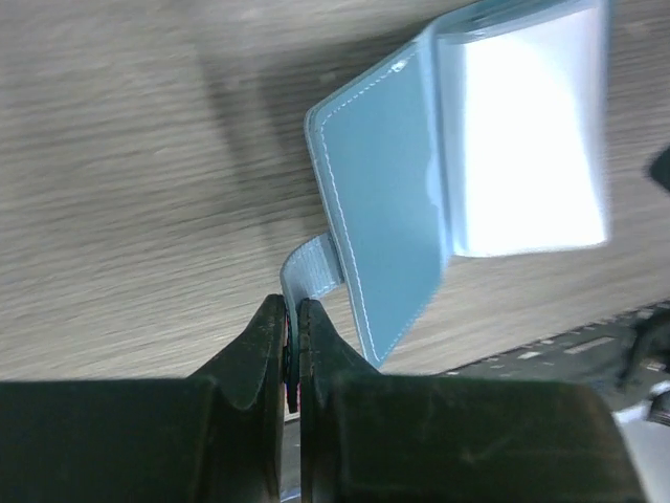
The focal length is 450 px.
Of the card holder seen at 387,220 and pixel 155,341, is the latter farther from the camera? yep
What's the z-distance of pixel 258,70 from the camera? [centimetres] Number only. 15.1
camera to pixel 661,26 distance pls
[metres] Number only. 0.210
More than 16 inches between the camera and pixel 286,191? nope
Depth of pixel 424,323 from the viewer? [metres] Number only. 0.244
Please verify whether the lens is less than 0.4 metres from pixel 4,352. yep
